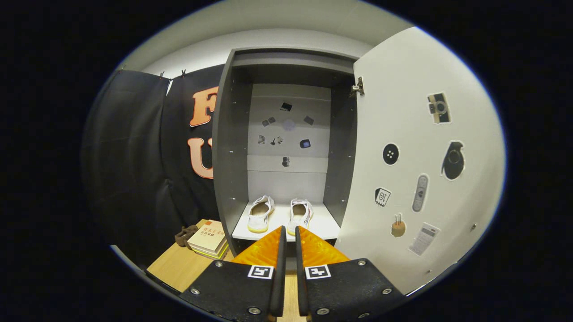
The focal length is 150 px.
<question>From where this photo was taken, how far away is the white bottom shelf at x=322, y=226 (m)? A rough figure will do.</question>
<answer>Approximately 0.44 m</answer>
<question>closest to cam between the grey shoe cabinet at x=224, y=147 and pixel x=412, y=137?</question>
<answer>Pixel x=412, y=137</answer>
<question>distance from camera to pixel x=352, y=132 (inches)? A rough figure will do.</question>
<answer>Approximately 15 in</answer>
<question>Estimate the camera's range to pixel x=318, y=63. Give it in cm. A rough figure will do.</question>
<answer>Approximately 30 cm</answer>
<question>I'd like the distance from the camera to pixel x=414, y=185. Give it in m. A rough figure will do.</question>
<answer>Approximately 0.15 m</answer>
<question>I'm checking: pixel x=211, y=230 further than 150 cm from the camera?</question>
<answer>No</answer>
